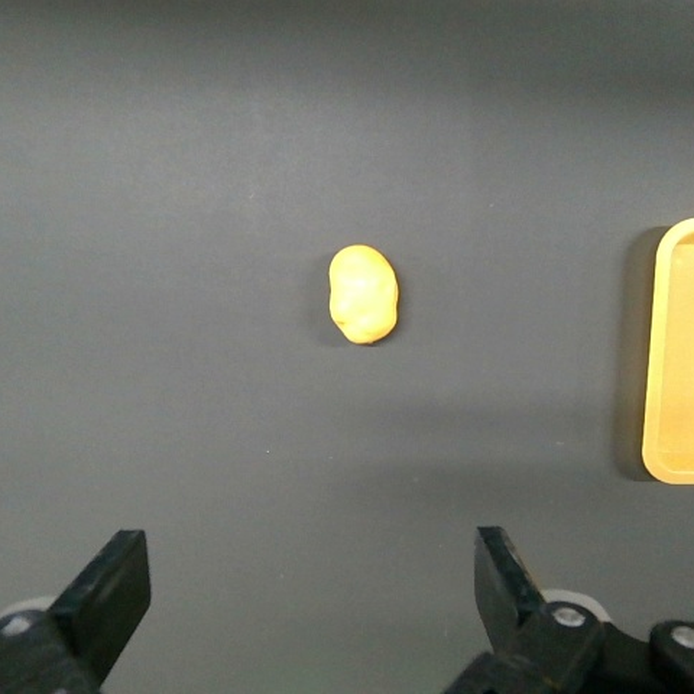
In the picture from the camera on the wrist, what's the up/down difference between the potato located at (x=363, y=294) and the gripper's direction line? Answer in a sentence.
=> Moving 8.5 cm up aligns it.
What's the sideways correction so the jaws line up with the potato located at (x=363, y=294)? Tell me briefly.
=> Close to 2.3 cm right.
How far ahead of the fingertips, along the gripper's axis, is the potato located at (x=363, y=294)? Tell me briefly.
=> About 36.3 cm.
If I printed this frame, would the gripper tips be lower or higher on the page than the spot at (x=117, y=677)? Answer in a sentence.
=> The gripper tips are higher in the frame.
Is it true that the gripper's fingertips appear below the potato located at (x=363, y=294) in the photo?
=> Yes.
